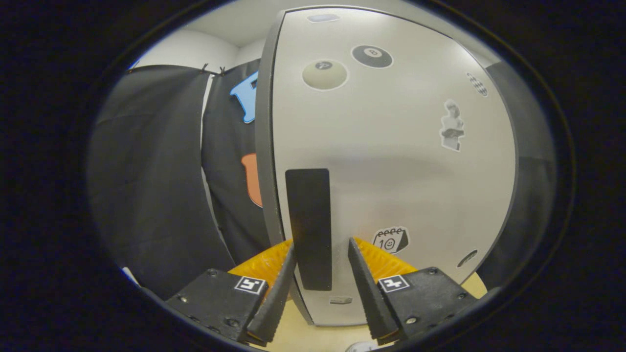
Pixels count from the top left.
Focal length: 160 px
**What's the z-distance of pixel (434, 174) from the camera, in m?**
0.131

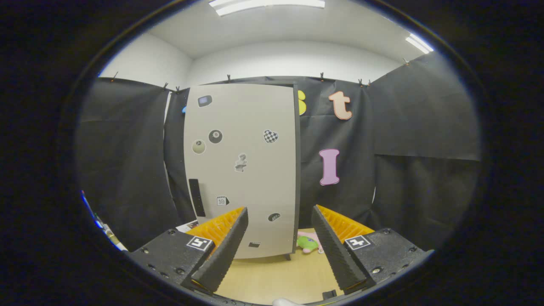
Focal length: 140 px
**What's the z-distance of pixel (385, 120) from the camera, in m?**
0.768

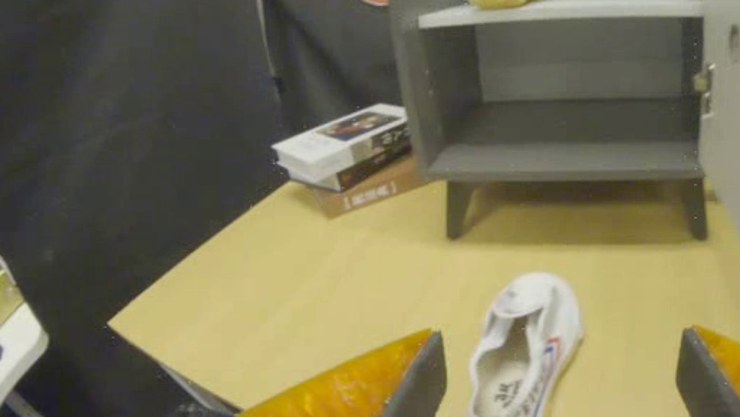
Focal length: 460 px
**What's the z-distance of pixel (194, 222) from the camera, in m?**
1.200

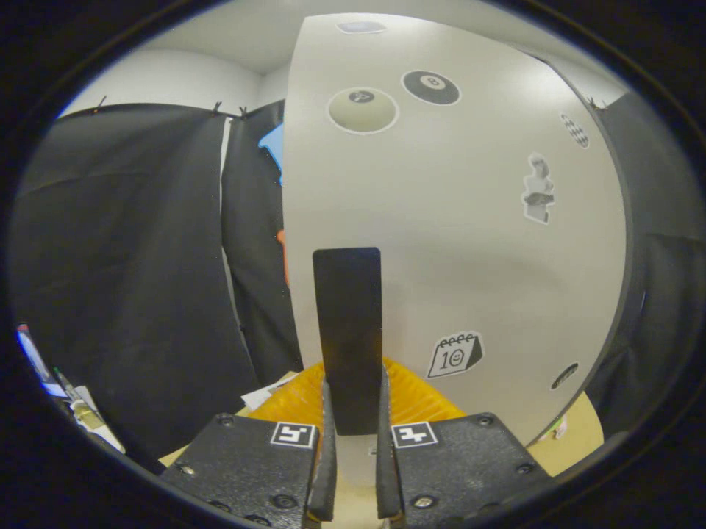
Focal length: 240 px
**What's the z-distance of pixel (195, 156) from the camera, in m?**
0.750

